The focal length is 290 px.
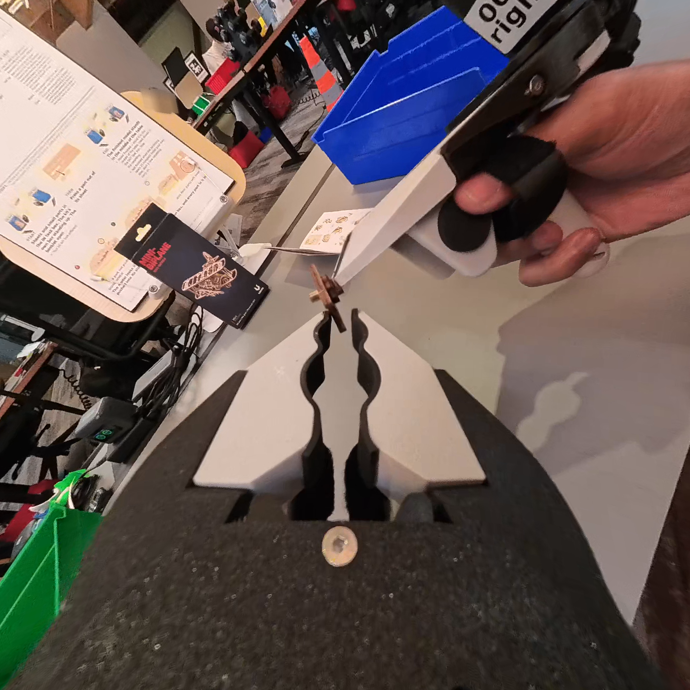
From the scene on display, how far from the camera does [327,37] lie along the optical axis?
256.7cm

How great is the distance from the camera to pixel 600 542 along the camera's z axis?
0.158 m

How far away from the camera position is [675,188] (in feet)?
0.451

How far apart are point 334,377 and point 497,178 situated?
249mm

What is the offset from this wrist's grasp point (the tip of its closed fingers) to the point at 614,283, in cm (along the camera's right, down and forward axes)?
(20.0, -3.1, 6.2)

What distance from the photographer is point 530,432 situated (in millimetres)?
200

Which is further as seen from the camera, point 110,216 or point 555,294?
point 110,216

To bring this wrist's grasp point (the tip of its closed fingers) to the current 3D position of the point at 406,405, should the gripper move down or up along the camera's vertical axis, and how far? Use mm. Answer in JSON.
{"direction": "down", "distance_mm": 32}

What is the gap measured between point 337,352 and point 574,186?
251mm

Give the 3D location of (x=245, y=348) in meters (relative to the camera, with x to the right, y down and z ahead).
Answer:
(-0.164, 0.005, 0.477)

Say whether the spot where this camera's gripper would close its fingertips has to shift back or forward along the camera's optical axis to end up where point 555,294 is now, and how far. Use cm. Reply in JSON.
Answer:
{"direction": "forward", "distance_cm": 8.1}

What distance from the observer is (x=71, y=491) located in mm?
523

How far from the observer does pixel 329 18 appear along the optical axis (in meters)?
2.266

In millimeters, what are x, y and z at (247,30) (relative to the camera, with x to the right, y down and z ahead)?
(-704, -2261, 2080)

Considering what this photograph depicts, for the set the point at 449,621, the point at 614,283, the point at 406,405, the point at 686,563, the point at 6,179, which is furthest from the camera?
the point at 6,179

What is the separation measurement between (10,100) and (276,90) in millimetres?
4743

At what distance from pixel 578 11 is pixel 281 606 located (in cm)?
20.6

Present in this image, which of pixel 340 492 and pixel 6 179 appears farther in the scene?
pixel 6 179

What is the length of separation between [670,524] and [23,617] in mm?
632

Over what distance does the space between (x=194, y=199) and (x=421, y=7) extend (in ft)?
12.508

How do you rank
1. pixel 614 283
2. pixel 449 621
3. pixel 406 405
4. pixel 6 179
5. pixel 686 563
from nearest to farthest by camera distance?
pixel 449 621 → pixel 406 405 → pixel 686 563 → pixel 614 283 → pixel 6 179

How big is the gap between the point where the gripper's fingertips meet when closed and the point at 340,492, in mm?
182

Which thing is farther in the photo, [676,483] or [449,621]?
[676,483]

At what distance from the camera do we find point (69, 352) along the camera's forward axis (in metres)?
1.965

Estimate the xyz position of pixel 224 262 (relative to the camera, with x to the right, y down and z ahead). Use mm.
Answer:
(-199, -136, 480)

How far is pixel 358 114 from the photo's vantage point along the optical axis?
0.510m

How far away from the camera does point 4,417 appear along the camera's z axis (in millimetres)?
1801
